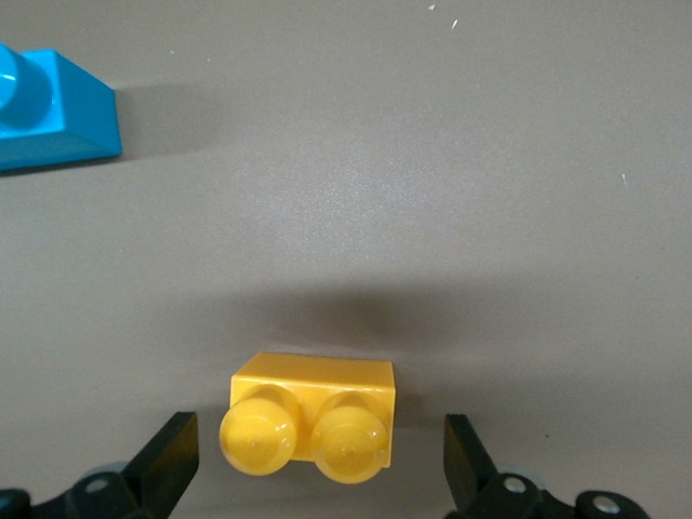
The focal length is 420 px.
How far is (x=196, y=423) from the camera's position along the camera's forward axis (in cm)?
15.2

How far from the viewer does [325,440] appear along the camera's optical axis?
0.488ft

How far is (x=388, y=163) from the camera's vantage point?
0.191 meters

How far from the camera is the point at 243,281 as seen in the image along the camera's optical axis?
195 mm

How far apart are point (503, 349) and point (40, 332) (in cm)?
21.8

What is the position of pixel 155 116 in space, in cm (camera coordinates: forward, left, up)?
(19.3, 9.0, 6.9)

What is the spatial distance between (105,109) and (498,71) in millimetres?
176

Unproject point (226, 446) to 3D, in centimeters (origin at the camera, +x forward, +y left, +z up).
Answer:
(15.4, 4.5, -6.7)

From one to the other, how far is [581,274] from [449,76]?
0.354 ft

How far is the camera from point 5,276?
198 millimetres

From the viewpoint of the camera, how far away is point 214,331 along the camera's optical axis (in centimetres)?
19.6

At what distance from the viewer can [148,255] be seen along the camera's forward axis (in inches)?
7.69

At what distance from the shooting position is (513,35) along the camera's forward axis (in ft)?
0.613

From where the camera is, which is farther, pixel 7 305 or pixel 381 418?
pixel 7 305

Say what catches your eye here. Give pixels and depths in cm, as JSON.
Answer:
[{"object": "blue brick", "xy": [54, 107], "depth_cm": 15.5}, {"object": "yellow block", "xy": [311, 415], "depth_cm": 16.8}]

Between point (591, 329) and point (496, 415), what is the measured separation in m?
0.059
